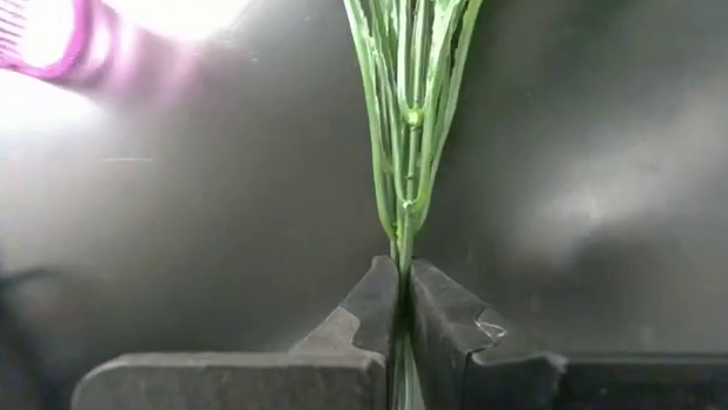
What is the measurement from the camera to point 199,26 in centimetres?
19.2

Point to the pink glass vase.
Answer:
[40, 34]

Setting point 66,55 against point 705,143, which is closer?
point 705,143

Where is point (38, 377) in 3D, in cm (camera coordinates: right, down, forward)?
(-18.8, 10.0, 21.9)

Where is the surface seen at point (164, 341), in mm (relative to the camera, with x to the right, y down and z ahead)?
(-101, 69, 192)

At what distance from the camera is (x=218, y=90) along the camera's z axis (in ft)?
0.615

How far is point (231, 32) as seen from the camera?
0.610ft

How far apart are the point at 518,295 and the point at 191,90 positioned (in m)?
0.179

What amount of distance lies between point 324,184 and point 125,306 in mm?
128

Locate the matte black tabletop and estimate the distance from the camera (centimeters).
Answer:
(600, 204), 13.5 centimeters

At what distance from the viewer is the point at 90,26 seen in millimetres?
211

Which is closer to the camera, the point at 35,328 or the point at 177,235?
the point at 177,235

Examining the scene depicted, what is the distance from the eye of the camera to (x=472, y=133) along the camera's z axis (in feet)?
0.493

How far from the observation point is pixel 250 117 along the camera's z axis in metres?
0.182

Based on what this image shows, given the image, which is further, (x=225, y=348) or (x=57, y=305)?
(x=57, y=305)

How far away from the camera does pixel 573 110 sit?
0.455 feet

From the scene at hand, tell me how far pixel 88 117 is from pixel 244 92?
101mm

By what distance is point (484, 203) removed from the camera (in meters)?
0.148

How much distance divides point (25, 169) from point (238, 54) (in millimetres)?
156
